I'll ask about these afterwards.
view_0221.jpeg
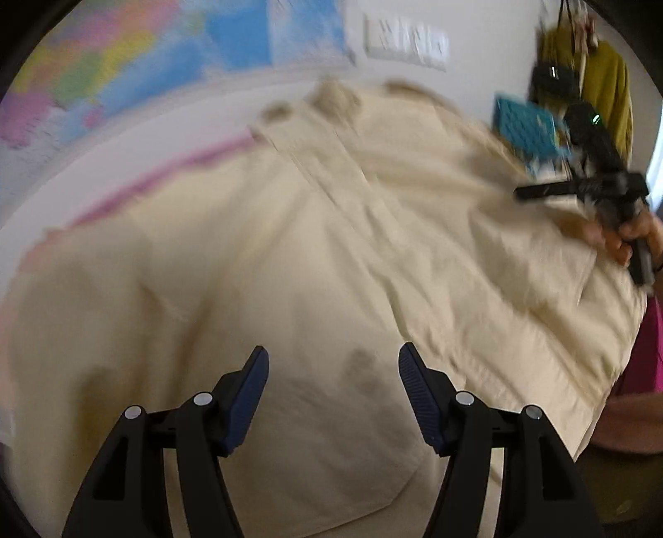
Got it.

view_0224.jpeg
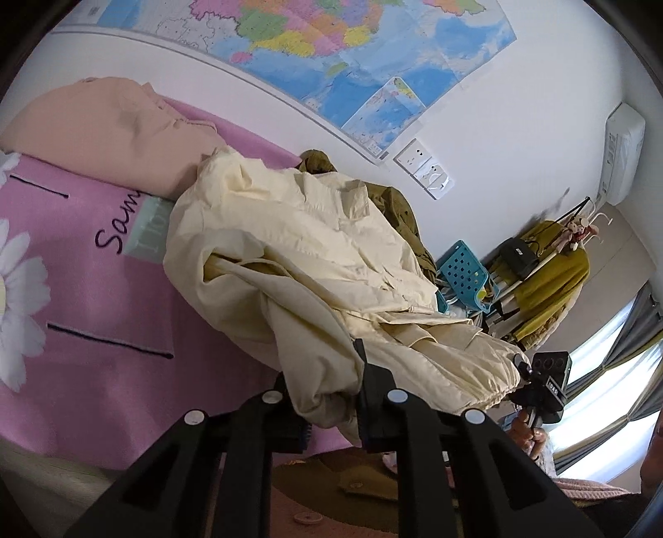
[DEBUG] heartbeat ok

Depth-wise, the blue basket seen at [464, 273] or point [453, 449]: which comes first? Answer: Point [453, 449].
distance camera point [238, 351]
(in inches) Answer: 8.7 inches.
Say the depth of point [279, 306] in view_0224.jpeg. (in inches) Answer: 4.1 inches.
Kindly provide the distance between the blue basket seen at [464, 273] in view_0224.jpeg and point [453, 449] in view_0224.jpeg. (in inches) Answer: 41.3 inches.
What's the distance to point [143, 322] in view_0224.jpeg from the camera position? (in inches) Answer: 6.6 inches.
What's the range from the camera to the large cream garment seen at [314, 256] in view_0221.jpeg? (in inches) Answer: 8.0 inches.
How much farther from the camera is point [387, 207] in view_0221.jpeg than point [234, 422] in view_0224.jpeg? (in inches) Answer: 7.5 inches.
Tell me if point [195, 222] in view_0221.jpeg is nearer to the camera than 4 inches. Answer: No.
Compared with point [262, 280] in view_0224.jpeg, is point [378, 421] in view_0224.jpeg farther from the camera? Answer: No.
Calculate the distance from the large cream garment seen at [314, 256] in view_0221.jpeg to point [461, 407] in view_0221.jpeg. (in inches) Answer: 6.3 inches.
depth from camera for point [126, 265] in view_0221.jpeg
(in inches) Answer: 6.5 inches.
